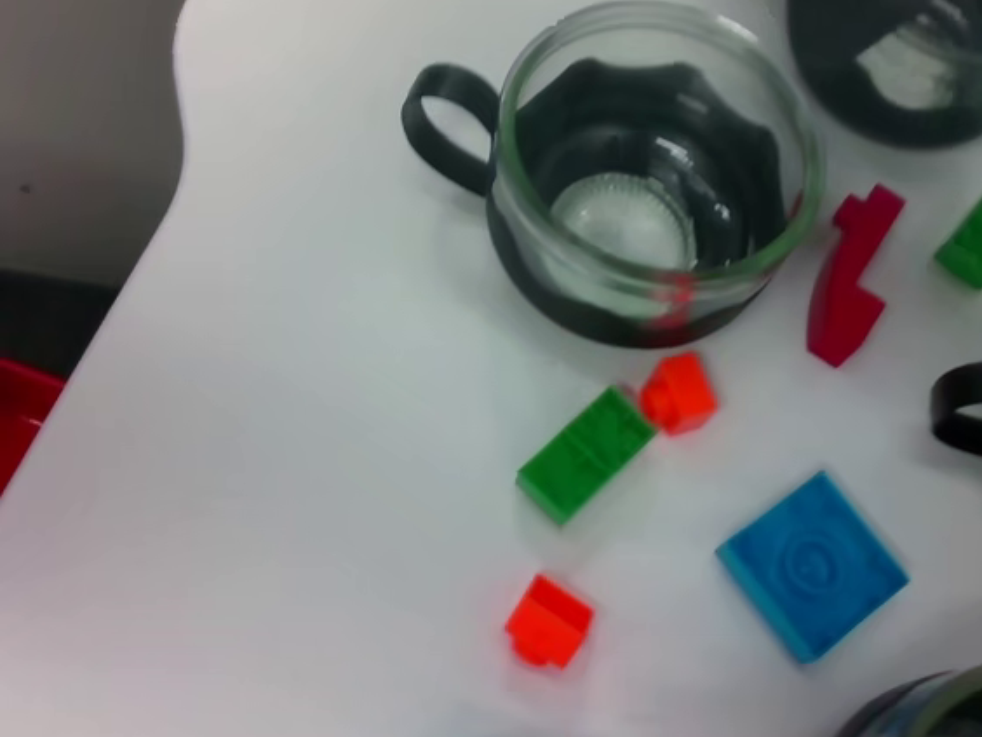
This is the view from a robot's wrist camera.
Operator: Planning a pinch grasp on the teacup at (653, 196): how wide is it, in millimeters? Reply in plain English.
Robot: The true width of the teacup at (653, 196) is 80 millimeters.
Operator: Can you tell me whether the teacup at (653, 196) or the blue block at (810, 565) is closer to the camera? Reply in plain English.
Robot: Out of the teacup at (653, 196) and the blue block at (810, 565), closest to the camera is the blue block.
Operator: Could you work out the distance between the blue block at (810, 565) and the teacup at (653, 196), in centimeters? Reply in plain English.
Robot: A string stretched from the blue block at (810, 565) to the teacup at (653, 196) would measure 10.4 centimeters.
